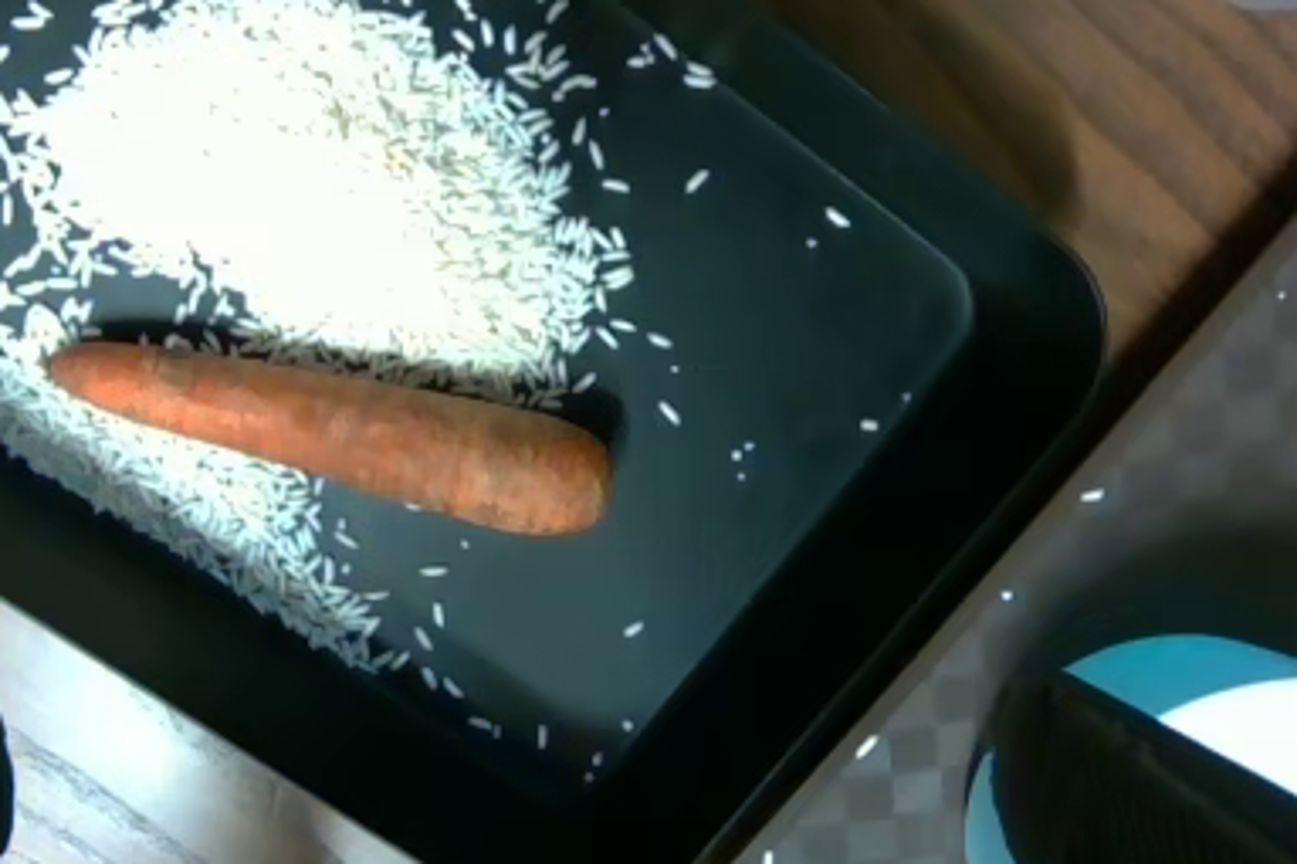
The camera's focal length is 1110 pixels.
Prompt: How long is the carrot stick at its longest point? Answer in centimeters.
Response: close to 13.0 centimetres

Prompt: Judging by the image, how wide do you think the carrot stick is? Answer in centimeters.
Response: Around 2.2 centimetres, I'd say.

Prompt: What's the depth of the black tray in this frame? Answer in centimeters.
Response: Looks like 25.8 centimetres.

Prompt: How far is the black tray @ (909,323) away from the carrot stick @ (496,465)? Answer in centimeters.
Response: My estimate is 10.3 centimetres.

